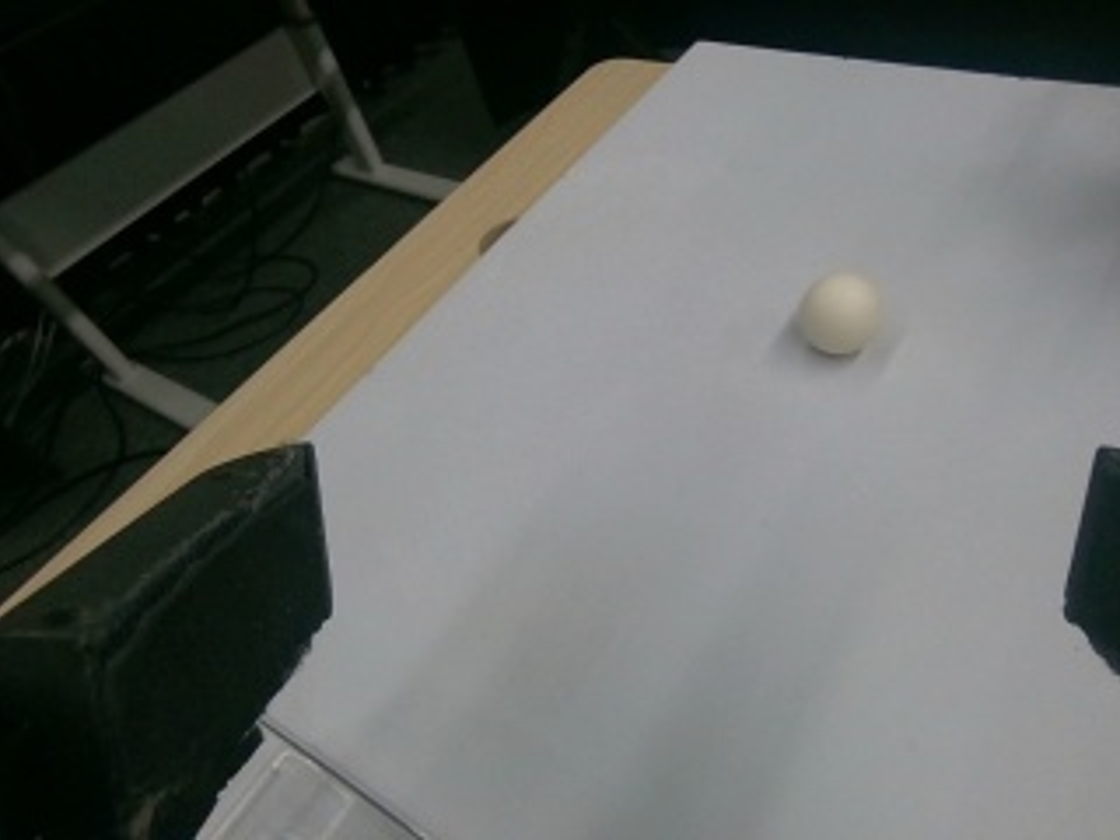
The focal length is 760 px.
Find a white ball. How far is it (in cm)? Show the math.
Pixel: (838, 316)
Opposite edges: (821, 352), (859, 276)
Size in the image = √((859 - 821)² + (352 - 276)²) = 85 px
Real size ≈ 4.0 cm
Distance = focal length · real size / size in the image = 760 · 4.0 / 85 = 35.8 cm
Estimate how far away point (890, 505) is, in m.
0.331
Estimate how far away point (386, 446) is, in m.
0.410
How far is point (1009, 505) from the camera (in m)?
0.321
